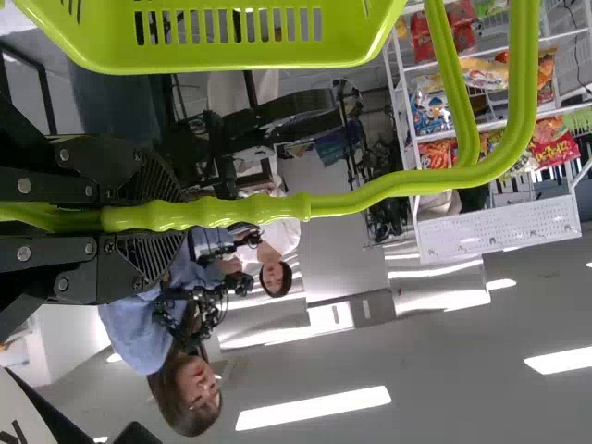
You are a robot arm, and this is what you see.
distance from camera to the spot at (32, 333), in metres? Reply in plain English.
Roughly 3.67 m from the viewpoint.

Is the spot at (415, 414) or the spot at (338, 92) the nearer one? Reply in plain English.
It looks like the spot at (415, 414) is nearer.

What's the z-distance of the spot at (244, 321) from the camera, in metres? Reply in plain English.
The spot at (244, 321) sits about 3.89 m away.

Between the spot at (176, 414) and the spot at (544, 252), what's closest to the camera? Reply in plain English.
The spot at (176, 414) is in front.

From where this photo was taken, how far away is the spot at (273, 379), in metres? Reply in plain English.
I'd say 3.57 m.

